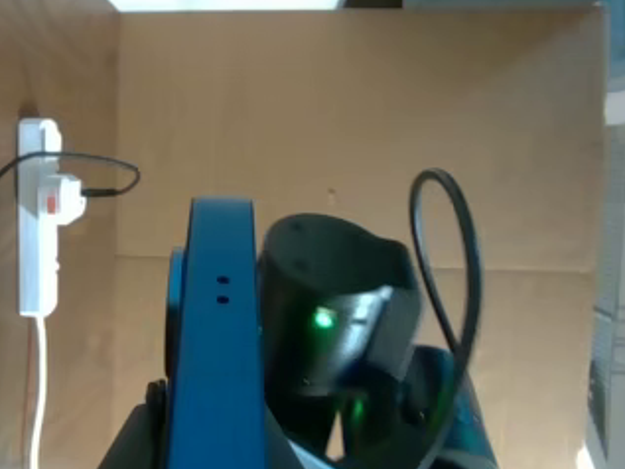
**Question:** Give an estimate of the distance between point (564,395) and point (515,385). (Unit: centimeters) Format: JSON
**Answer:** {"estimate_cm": 7.6}

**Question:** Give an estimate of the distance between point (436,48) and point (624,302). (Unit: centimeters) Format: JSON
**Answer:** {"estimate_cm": 269.4}

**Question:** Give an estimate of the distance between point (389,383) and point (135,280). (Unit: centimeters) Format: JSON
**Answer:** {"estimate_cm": 84.1}

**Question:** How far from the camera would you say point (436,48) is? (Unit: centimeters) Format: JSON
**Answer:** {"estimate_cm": 102.5}

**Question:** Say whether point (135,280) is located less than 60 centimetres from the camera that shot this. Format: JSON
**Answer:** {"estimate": false}

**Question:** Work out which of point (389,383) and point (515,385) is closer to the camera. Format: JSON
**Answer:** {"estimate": "point (389,383)"}

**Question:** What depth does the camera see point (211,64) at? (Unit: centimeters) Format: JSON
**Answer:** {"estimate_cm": 102.0}

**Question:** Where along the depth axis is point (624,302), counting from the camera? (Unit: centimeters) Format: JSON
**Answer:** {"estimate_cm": 332.6}

